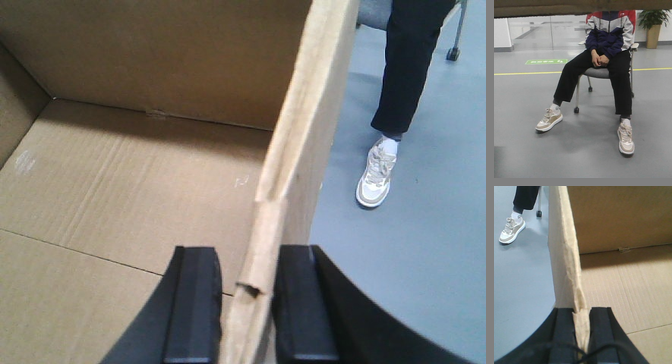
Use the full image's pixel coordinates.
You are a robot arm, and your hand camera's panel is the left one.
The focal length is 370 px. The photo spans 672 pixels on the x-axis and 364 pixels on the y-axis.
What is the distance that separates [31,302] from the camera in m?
0.300

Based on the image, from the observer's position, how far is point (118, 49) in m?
0.308

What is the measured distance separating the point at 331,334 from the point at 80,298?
270 millimetres

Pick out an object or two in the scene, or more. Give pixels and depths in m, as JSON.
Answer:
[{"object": "carton", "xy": [138, 174], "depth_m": 0.343}]

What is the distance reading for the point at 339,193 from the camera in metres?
1.065

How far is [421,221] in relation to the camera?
1028mm

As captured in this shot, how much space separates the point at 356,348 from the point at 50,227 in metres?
0.329

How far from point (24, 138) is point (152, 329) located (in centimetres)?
37.9

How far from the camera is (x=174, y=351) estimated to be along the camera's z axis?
0.072m

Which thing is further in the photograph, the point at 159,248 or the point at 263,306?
the point at 159,248

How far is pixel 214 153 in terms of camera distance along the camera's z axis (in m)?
0.334

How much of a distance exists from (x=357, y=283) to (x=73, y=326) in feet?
2.908

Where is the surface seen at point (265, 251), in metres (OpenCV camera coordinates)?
(0.006, 0.022, 0.097)

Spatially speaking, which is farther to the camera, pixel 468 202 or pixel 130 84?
pixel 468 202

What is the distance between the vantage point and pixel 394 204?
3.414 ft

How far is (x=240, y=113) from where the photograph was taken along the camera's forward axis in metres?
0.331

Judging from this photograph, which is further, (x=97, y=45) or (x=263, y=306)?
(x=97, y=45)

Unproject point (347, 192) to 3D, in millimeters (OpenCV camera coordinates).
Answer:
(300, 67, 1056)
